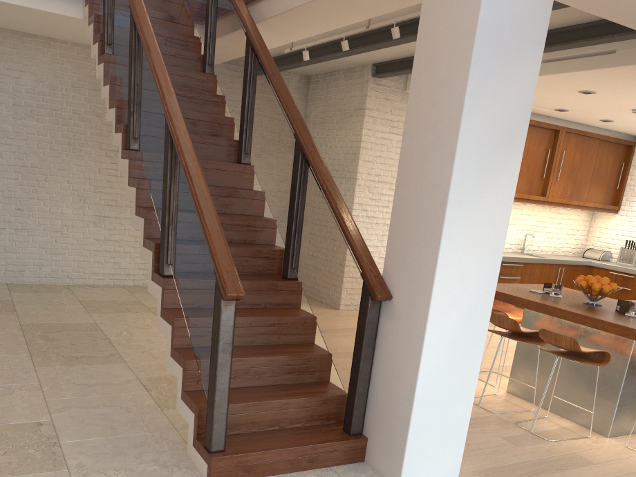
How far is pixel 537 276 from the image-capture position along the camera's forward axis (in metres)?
8.94

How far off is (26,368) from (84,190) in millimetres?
3717

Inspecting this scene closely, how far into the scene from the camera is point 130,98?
4.63m

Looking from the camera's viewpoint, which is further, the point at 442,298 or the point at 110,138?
the point at 110,138

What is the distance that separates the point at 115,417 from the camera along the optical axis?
374 centimetres

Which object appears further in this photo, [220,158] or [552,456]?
[220,158]

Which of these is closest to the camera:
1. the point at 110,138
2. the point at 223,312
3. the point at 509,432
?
the point at 223,312

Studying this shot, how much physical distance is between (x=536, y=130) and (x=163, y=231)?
6.47 metres

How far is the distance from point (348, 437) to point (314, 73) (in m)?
6.44

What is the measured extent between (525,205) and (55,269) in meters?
6.76

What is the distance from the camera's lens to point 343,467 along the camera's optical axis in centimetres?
339

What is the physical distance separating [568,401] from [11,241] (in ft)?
21.2

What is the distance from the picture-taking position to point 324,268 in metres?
3.93

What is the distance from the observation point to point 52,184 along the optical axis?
7.56 metres

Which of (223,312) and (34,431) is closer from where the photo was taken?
(223,312)

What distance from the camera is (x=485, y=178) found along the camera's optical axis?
3166 millimetres

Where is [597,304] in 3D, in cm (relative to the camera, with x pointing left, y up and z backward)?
(-219, -52, -478)

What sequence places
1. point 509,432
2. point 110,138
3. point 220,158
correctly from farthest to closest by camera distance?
1. point 110,138
2. point 220,158
3. point 509,432

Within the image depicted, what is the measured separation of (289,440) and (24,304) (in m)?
4.37

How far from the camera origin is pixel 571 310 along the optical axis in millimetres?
4404

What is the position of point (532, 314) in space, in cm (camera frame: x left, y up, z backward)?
(-182, -64, -512)

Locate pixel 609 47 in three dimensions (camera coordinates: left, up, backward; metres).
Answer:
(-2.49, 1.60, -5.65)

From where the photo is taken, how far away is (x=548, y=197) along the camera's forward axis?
9.00 metres
